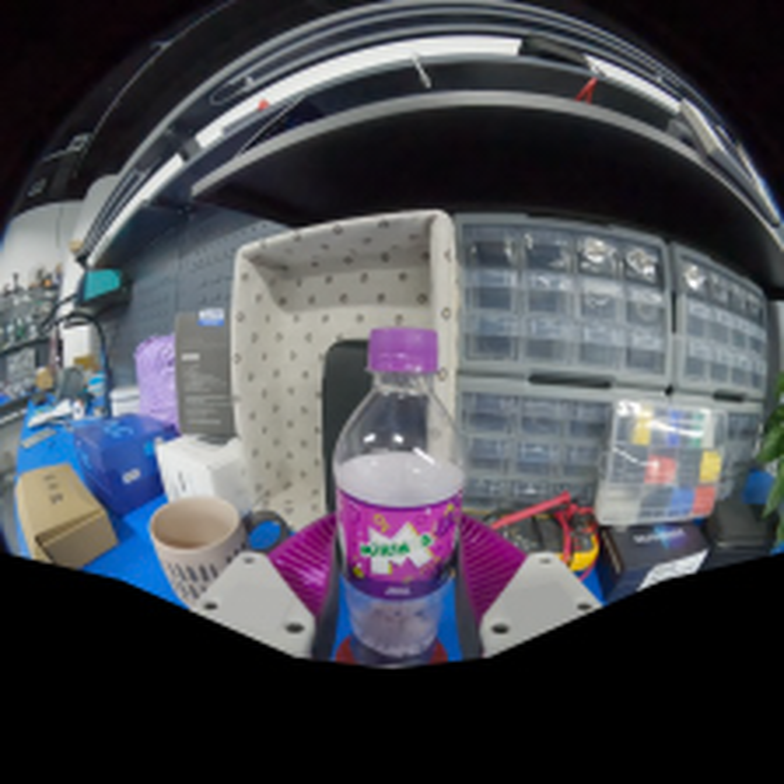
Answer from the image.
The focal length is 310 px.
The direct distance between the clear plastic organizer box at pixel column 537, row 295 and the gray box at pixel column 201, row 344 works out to 448 millimetres.
